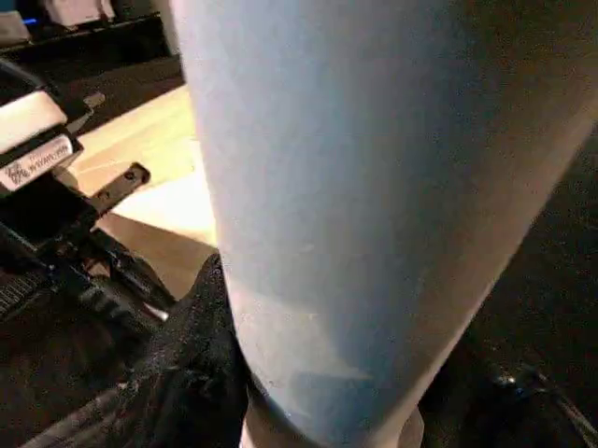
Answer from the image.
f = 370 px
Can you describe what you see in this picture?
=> A big, smooth, pale blue-grey tapered object fills the middle of the view, with dark material around its lower end, a black mechanical device with a white label on the left, and a lit pale surface behind.
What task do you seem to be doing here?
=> I seem to be holding or handling a smooth, rounded object right in front of the camera.
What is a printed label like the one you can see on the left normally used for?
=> It is normally used to identify something or give information about it.
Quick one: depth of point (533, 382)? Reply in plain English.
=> Looks like 6.6 cm.
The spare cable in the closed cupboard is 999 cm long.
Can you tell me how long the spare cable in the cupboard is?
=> The spare cable is 999 cm long.
